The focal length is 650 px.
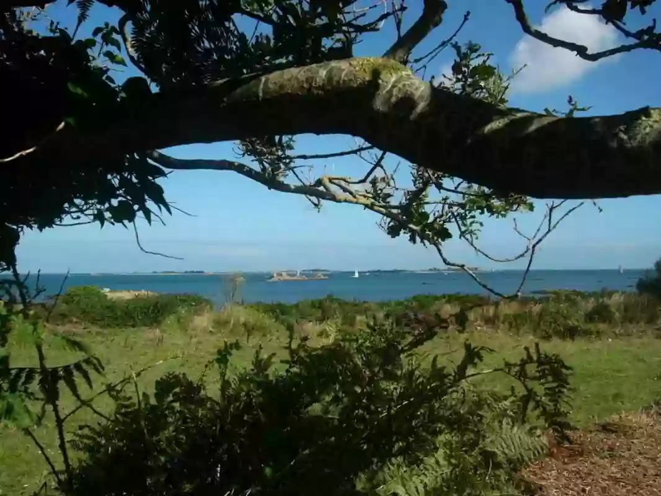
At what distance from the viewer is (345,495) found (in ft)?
5.73

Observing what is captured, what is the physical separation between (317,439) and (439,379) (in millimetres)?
446

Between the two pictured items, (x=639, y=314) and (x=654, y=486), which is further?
(x=639, y=314)

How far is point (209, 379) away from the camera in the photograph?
3764 mm

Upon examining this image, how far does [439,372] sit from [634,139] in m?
1.28

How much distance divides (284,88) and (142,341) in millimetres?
6867

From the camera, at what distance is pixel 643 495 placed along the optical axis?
279 centimetres

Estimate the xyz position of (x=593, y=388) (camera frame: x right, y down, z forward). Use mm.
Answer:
(2229, 1192, 5500)

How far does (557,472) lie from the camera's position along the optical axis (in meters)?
3.02

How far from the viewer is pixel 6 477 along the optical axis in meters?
3.39

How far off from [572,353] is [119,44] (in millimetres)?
6397

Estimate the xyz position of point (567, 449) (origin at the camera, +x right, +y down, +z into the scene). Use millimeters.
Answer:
(1198, 1017, 3273)

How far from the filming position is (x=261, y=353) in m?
2.66

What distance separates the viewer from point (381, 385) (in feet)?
6.55

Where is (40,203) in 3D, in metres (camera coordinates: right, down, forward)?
(-0.69, -0.11, 1.55)

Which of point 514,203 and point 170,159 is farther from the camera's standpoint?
point 514,203

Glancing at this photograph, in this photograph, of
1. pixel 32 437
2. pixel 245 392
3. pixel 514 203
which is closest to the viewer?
pixel 32 437

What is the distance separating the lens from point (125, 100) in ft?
4.48

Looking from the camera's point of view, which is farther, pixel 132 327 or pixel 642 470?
pixel 132 327

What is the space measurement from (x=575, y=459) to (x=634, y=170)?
2.73 metres

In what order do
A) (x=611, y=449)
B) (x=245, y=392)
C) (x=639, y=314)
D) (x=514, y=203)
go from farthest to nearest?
1. (x=639, y=314)
2. (x=611, y=449)
3. (x=514, y=203)
4. (x=245, y=392)

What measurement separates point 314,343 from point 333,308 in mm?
6129

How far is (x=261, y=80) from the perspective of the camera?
1.22 metres
